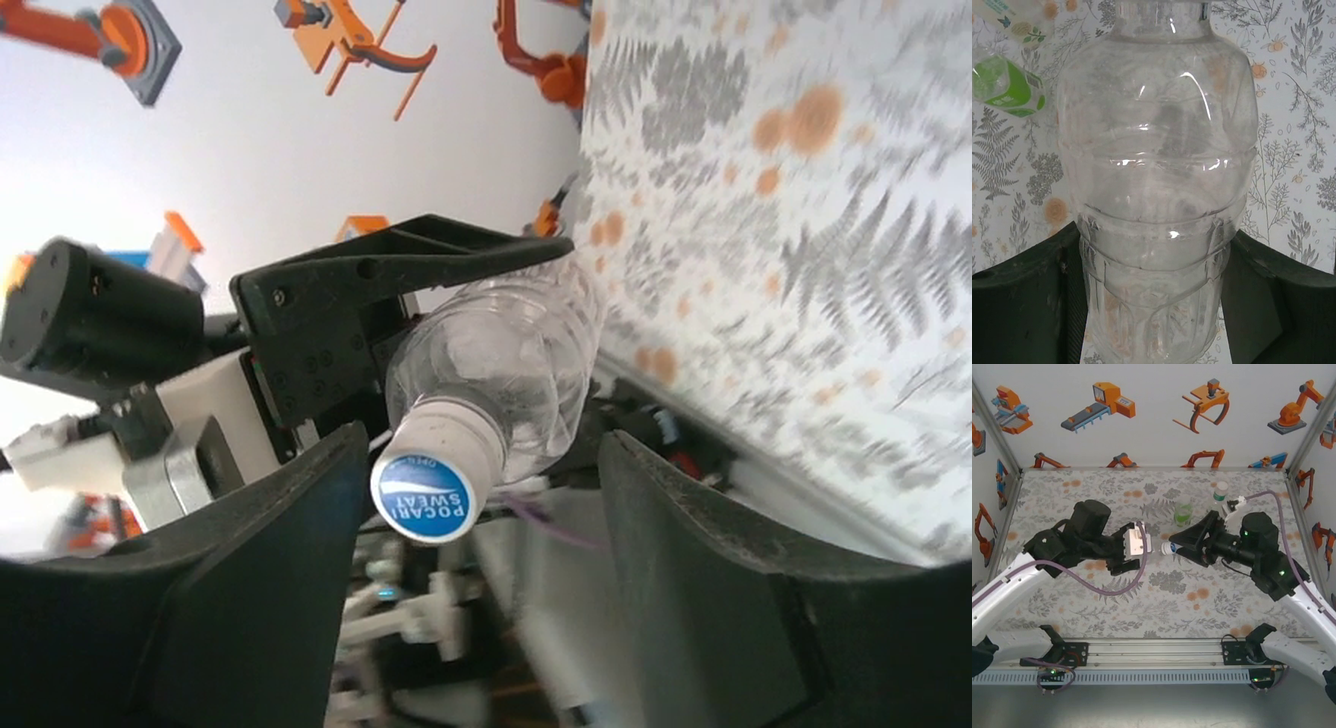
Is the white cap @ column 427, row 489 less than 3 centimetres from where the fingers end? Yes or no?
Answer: Yes
